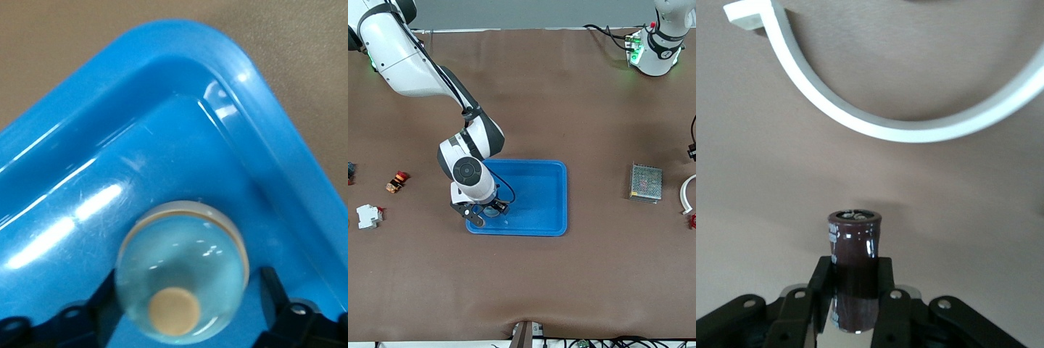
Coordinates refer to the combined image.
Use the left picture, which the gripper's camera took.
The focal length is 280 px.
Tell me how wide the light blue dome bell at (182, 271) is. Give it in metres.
Approximately 0.056 m.
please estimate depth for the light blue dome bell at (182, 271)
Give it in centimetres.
Approximately 11.1 cm.
